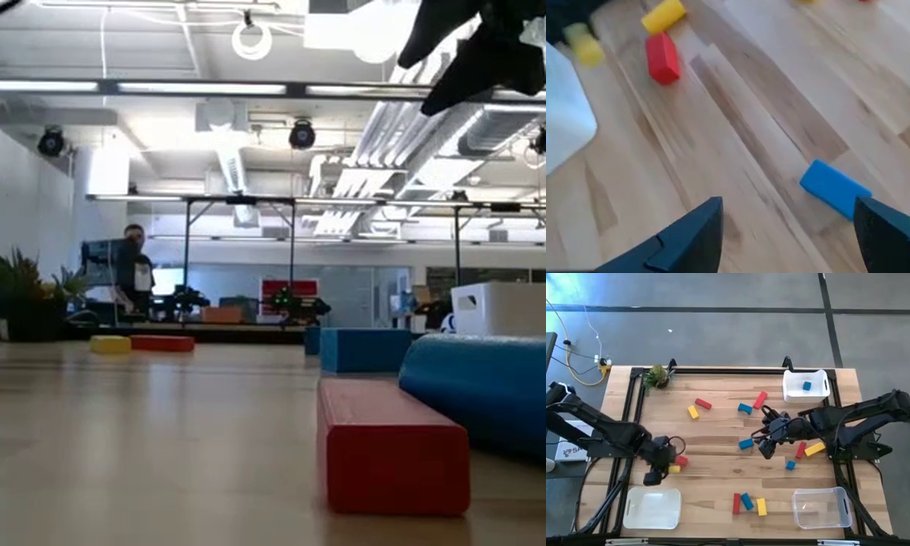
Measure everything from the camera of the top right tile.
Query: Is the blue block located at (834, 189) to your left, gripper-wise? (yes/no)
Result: no
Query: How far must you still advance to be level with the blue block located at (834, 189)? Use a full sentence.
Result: In the pointing direction, the distance still to close between the jaws and the blue block located at (834, 189) is 15.2 centimetres.
